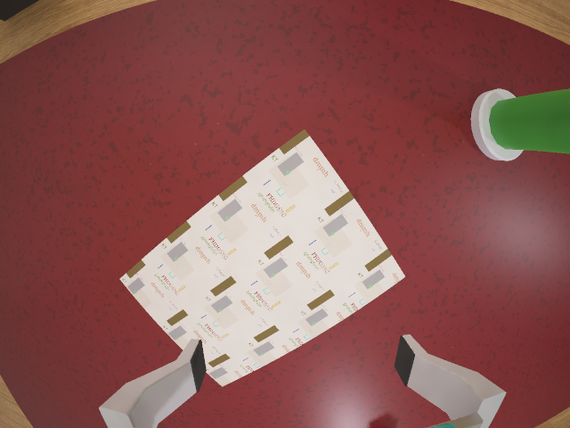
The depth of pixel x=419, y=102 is 0.287 m.
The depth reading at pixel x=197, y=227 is 0.317 m.
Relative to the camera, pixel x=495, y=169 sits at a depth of 0.299 m.
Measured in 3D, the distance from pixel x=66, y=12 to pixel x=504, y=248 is 2.141 m.
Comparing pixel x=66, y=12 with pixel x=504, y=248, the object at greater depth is pixel x=66, y=12.
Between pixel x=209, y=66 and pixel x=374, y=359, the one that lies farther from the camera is pixel x=374, y=359.
